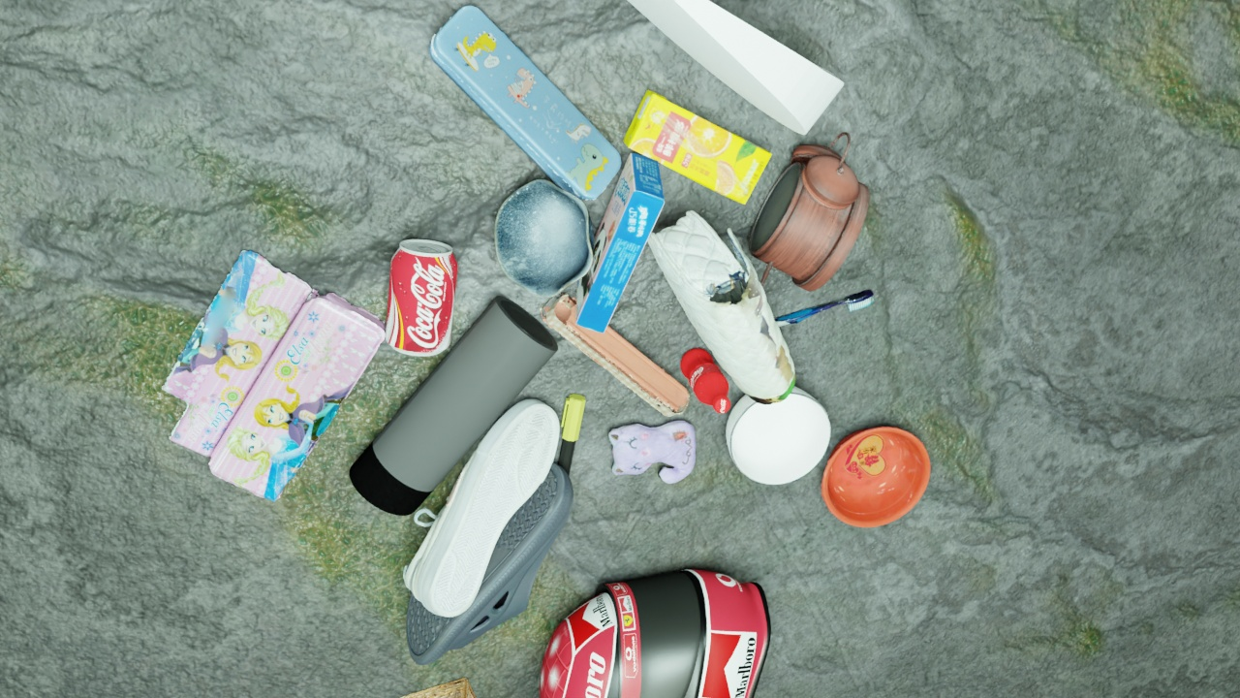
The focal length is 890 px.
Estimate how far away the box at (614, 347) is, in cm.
95.0
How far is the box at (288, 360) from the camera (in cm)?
90.1
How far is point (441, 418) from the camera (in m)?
0.875
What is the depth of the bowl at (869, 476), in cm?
103.9
